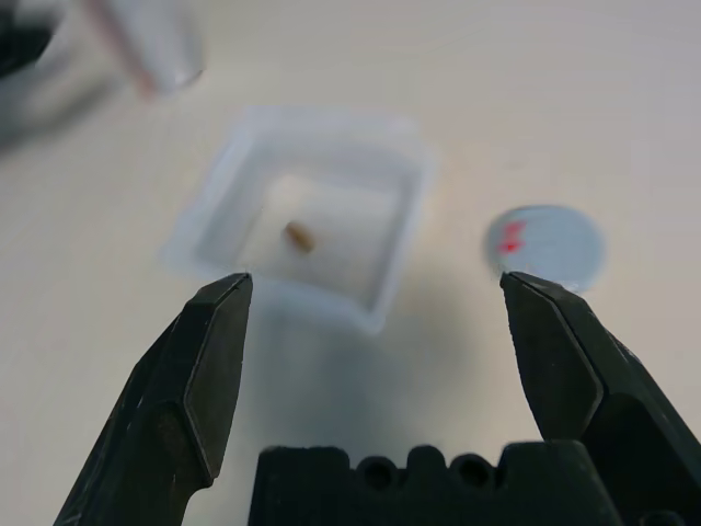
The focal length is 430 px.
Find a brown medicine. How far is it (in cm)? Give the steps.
Position in the image: (300, 236)
Edges: (287, 223), (312, 248)
Apparent size = sqrt((312 - 287)^2 + (248 - 223)^2) = 35 px
Actual size ≈ 1.6 cm
Depth = focal length * actual size / apparent size = 430 * 1.6 / 35 = 19.7 cm
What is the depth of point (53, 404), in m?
0.181
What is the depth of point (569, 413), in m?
0.083
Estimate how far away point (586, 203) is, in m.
0.177
